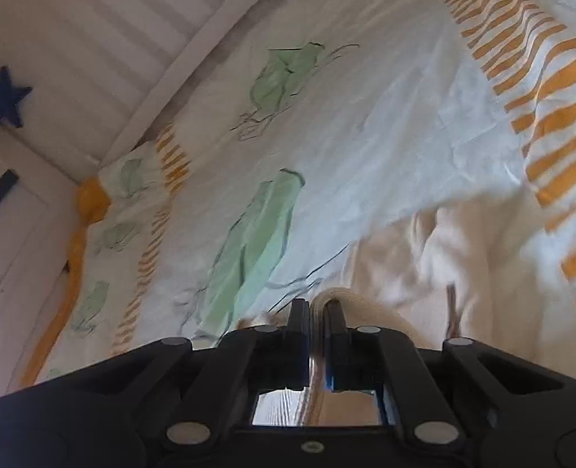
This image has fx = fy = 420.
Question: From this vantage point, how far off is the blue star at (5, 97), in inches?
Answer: 46.9 in

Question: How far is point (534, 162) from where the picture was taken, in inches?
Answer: 9.6 in

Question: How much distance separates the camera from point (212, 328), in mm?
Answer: 516 mm

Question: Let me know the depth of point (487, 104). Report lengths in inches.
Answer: 12.7 in

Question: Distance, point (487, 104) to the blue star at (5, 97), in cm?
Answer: 151.0 cm

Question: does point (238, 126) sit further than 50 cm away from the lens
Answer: yes

